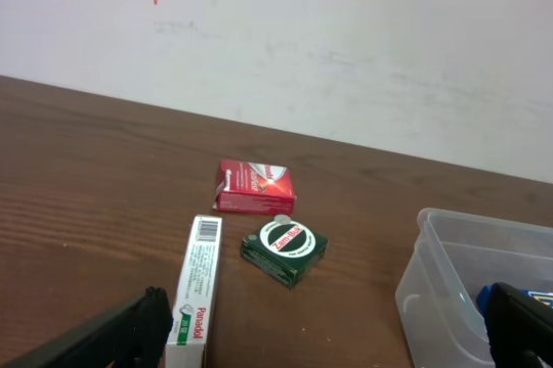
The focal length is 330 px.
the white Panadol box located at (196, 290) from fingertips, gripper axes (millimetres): left: 84 / down: 92 / forward: 100
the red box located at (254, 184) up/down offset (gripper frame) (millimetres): down: 97
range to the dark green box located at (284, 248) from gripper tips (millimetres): 228
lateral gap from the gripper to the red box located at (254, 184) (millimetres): left: 76
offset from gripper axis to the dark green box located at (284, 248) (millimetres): left: 34 / down: 123
